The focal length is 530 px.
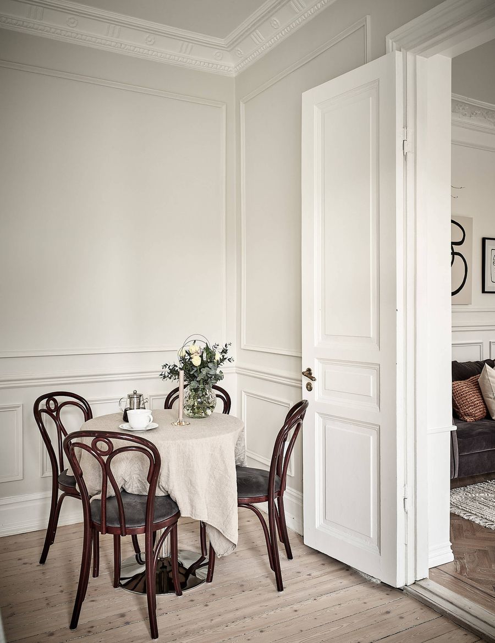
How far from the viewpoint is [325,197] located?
3.01m

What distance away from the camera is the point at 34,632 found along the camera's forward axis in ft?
7.69

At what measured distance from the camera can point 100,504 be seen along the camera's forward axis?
2432 millimetres

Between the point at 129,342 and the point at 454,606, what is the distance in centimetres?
256

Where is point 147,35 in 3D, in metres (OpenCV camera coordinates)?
(-0.71, -2.03, 3.77)

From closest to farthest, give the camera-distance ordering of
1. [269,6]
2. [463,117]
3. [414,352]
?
[414,352]
[269,6]
[463,117]

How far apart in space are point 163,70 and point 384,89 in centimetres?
199

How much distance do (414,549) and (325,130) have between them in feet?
7.48

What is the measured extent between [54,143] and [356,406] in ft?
8.60

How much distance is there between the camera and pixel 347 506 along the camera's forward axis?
288 centimetres

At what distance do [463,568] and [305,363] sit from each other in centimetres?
138

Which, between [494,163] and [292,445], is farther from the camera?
[494,163]

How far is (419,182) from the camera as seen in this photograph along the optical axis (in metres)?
2.61

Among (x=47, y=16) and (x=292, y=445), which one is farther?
(x=47, y=16)

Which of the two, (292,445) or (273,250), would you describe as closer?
(292,445)

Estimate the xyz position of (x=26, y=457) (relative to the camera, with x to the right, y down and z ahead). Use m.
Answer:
(-1.46, 0.90, 3.50)

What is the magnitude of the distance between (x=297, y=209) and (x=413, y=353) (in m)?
1.34

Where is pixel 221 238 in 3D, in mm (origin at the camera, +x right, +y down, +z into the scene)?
(-202, -651, 4188)

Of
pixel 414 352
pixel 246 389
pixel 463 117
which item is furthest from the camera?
pixel 463 117

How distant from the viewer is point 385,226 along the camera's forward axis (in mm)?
2646

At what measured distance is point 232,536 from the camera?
8.53 ft

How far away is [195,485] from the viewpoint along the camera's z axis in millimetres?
2531

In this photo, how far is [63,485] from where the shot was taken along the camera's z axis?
2.90 m
